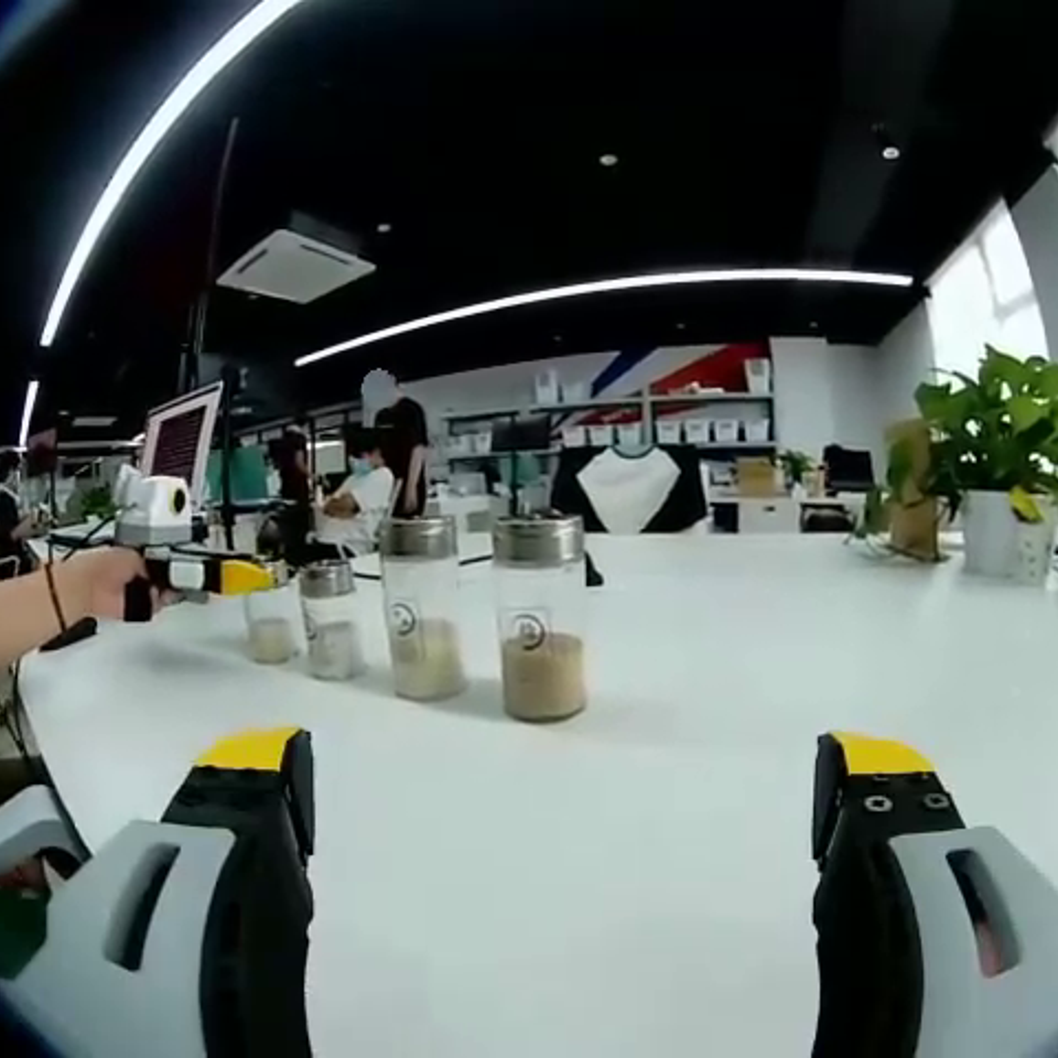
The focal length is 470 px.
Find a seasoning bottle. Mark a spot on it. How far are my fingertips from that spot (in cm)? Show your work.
Where the fingertips would meet: at (601, 721), depth ≈ 12.8 cm
Seasoning bottle: at (541, 589), depth ≈ 27.0 cm
Ahead = object depth − fingertip depth = 27.0 − 12.8 = 14.2 cm
Right of the fingertips ≈ -2.4 cm
Down from the fingertips ≈ -2.1 cm
Distance = √(ahead² + right² + down²) = √(14.2² + (-2.4)² + (-2.1)²) = 14.6 cm
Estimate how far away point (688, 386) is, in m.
4.663
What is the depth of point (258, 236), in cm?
210.3
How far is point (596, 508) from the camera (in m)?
1.350
